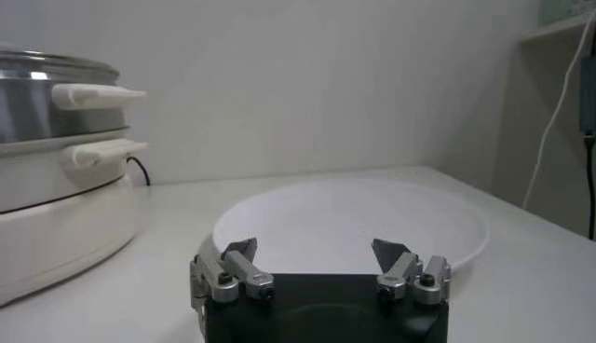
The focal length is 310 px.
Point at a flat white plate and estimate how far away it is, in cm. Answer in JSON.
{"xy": [353, 219], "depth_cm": 42.6}
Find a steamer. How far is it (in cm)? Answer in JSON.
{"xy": [37, 107], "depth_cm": 27.4}
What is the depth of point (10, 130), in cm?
26.0
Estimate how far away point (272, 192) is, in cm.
47.0
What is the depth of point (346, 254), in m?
0.336
